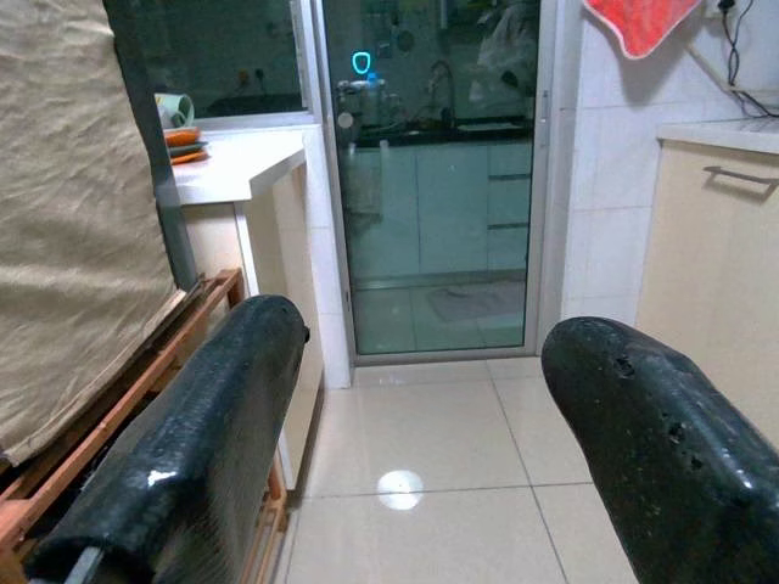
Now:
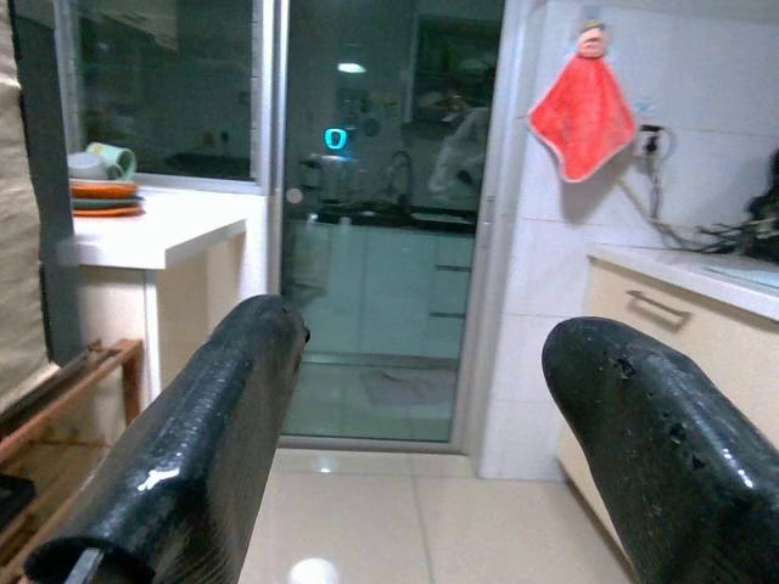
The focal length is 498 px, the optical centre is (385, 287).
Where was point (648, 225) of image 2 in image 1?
[725, 94]
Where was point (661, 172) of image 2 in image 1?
[739, 31]
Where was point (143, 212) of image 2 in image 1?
[208, 156]
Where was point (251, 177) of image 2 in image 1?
[303, 106]
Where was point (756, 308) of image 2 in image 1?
out of view
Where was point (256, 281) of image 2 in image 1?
[321, 211]
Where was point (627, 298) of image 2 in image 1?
[704, 176]
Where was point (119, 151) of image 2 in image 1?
[179, 98]
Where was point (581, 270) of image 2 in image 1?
[650, 155]
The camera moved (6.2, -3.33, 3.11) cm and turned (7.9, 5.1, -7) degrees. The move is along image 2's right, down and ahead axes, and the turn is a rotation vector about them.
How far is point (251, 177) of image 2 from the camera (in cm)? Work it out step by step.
Same point in image 1: (303, 106)
Lens distortion: small
Without the rotation = (303, 106) rotated by (-7.9, -5.1, 7) degrees = (279, 167)
Parallax in x = 279 - 251 = 28 px
Pixels from centre = 279 - 385 = -106 px
Depth = (focal length × move right - pixels from centre × move ahead) / parallax = (498 × 6.2 - (-106) × 3.11) / 28 = (3087.6 - (-329.66)) / 28 = 3417.26 / 28 = 122.0 cm
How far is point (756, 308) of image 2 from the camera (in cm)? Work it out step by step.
Same point in image 1: out of view, so can't triangulate
Depth ≈ 78.7 cm
